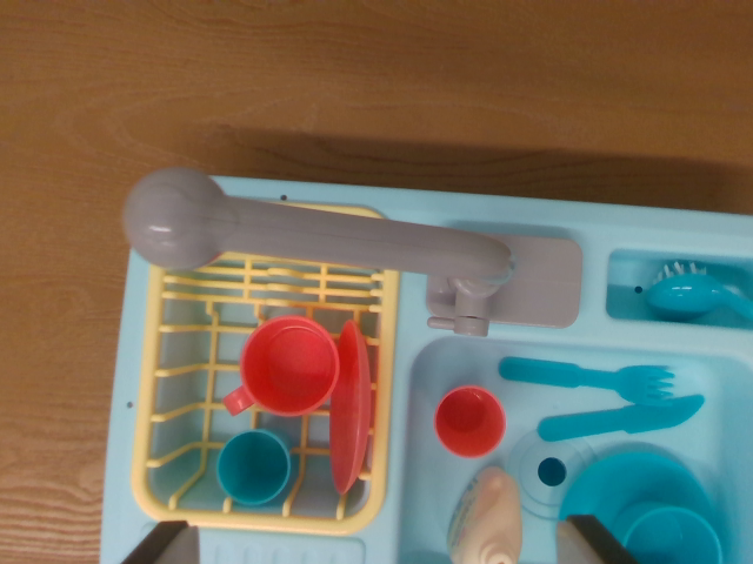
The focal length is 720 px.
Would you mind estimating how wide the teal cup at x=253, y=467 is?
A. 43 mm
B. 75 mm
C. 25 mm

A.

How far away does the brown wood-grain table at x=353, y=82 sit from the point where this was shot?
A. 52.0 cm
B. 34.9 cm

A.

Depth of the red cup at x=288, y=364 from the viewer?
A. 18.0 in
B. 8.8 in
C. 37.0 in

A.

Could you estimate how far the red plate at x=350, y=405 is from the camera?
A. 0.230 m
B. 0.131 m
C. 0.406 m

C.

